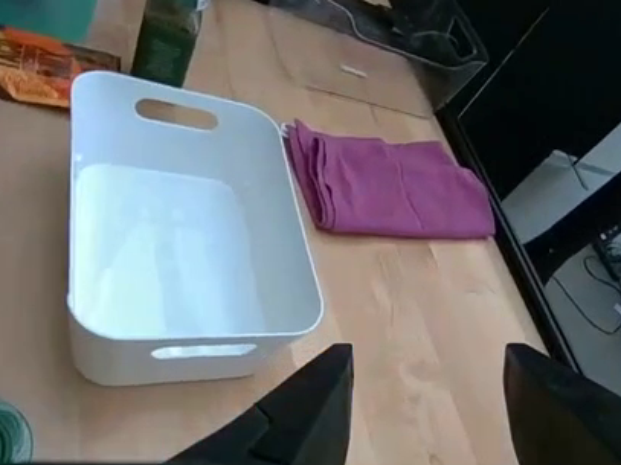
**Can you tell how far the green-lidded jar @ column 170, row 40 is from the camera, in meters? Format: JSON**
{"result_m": 0.397}

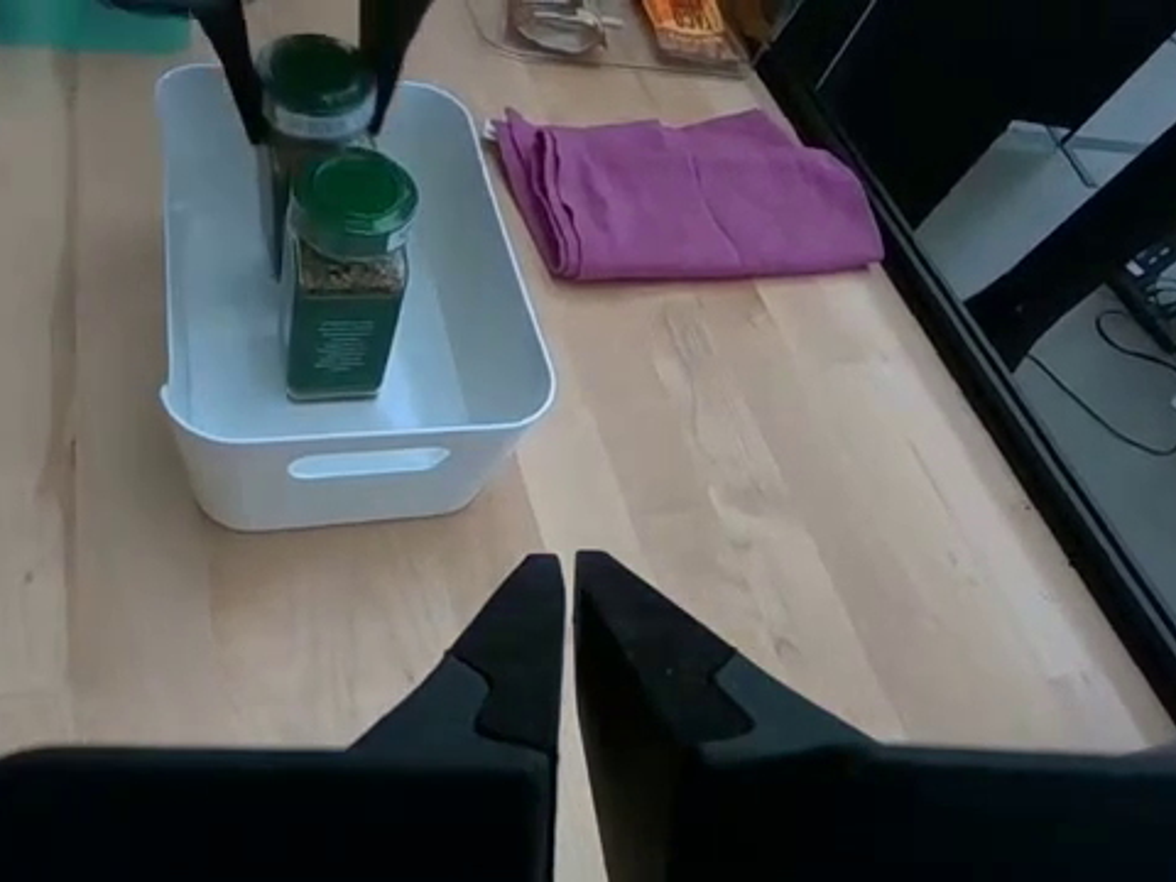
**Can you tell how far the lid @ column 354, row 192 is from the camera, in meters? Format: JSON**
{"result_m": 0.277}

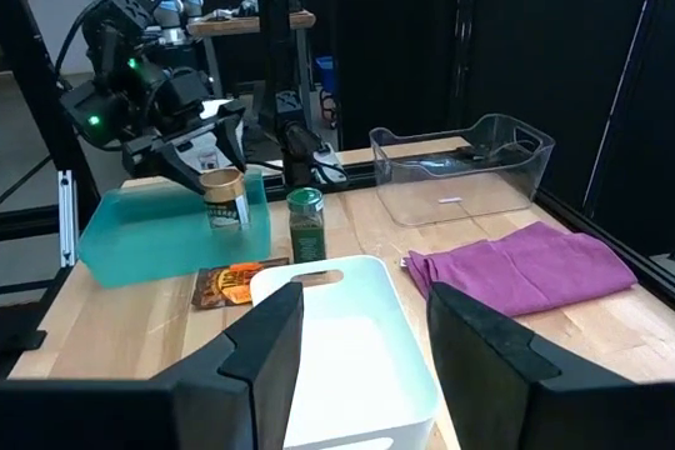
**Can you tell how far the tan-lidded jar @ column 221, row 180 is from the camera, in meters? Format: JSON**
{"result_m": 0.552}

